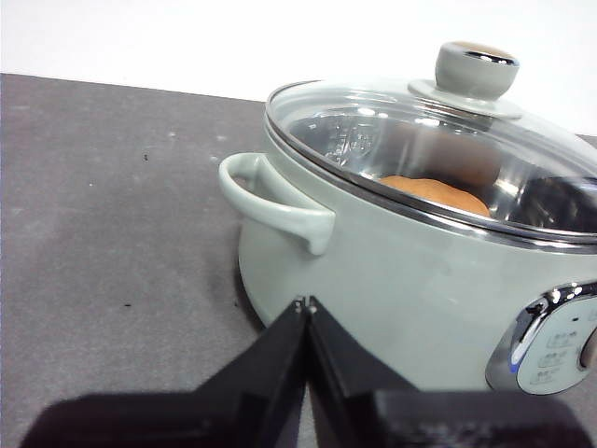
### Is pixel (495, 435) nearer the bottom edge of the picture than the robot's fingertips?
Yes.

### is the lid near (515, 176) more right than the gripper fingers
Yes.

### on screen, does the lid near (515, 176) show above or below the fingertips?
Above.

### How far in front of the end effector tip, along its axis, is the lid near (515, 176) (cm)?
21.9

